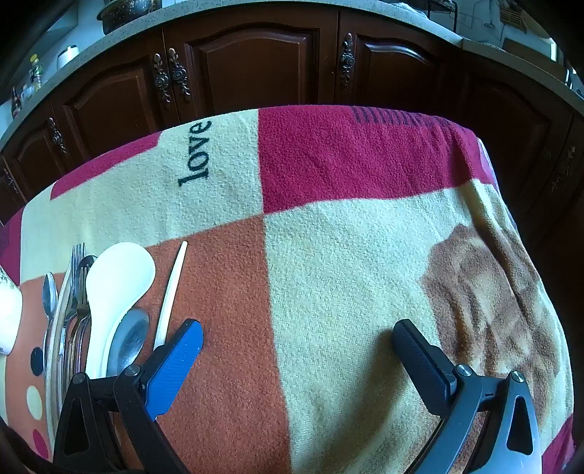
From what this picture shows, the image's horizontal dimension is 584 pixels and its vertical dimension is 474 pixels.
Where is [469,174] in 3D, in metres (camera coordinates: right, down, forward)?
(0.166, -0.081, 0.155)

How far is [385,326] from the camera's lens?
0.110 meters

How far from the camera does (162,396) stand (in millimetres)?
63

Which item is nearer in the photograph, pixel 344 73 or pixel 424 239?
pixel 424 239

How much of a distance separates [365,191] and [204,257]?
12.0 cm

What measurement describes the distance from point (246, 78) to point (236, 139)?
0.422m

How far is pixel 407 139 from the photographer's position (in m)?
0.160

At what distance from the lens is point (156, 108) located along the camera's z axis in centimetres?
38.9

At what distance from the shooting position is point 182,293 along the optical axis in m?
0.122

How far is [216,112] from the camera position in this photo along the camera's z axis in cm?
45.0

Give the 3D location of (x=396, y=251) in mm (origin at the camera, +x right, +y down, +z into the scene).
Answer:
(67, -5, 135)

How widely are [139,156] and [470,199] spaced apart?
0.953 ft

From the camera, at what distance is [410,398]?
8.5 cm

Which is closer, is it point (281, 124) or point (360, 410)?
point (360, 410)

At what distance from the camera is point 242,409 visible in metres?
0.087

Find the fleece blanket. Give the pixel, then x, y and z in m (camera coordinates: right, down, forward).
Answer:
(328,255), at (0.021, -0.002, 0.133)

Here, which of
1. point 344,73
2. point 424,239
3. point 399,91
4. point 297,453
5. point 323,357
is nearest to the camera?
point 297,453

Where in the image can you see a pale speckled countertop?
[253, 3]

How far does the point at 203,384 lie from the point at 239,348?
27mm
